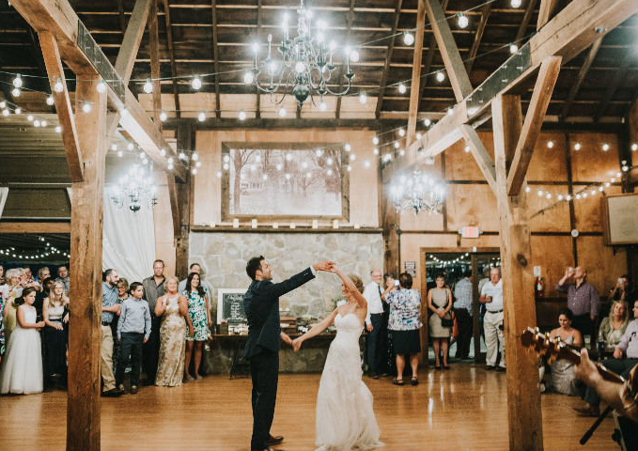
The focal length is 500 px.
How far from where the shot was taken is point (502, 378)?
7751 millimetres

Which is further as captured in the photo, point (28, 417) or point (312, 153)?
point (312, 153)

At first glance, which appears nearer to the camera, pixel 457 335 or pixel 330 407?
pixel 330 407

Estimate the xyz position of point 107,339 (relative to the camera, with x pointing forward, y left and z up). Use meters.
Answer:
(6.85, 2.93, -1.58)

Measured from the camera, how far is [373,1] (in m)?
7.60

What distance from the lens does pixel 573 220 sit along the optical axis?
9450 millimetres

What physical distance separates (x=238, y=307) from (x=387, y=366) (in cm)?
269

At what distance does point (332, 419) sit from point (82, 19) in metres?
6.87

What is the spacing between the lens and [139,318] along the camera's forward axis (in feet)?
22.9

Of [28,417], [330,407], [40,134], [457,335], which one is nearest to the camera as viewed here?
[330,407]

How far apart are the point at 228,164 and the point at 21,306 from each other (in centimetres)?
404

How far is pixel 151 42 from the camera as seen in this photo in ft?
22.5

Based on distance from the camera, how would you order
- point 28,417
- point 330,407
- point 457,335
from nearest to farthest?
point 330,407 < point 28,417 < point 457,335

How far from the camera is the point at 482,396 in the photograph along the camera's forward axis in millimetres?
6441

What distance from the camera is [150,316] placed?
291 inches

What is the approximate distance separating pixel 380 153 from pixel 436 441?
571cm

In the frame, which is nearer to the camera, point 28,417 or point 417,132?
point 28,417

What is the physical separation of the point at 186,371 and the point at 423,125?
6170mm

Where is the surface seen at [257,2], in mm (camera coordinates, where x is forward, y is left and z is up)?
(7434, 929, 3391)

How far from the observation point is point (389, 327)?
7.66 m

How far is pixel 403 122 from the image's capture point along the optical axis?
30.9ft

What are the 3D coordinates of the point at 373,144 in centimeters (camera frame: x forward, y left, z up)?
(928, -101, 152)

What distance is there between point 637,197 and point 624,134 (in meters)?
1.53
